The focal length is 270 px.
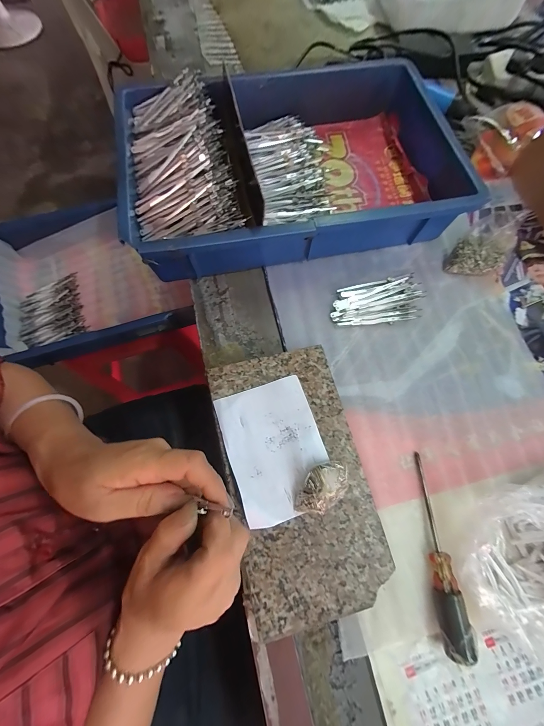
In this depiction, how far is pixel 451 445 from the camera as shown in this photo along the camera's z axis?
0.301 m

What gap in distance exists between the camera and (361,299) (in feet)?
1.132

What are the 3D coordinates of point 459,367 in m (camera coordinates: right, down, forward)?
(0.230, 0.006, 0.328)

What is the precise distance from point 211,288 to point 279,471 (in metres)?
0.245

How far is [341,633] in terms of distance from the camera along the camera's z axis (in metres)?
0.244

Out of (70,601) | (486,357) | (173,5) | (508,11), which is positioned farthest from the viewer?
(173,5)

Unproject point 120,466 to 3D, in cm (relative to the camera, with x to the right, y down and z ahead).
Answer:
(-10.6, 7.2, 18.6)

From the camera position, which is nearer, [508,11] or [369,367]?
[369,367]

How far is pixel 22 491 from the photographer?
214 millimetres

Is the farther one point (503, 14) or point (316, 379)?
point (503, 14)

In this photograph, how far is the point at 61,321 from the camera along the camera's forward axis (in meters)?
0.509

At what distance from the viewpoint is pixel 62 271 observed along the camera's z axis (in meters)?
0.553

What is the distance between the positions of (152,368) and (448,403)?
3.304 feet

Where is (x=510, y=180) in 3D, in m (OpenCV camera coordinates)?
(0.377, -0.288, 0.422)

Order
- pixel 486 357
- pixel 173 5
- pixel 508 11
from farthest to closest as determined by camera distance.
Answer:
pixel 173 5
pixel 508 11
pixel 486 357

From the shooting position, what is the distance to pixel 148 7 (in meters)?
0.571

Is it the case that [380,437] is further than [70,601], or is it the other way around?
[380,437]

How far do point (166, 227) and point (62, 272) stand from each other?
398 millimetres

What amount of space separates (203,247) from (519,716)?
52.7 cm

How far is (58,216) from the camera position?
51.4 centimetres

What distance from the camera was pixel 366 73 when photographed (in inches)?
15.64

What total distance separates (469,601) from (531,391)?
0.239 meters

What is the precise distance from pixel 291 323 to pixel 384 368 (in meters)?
0.127
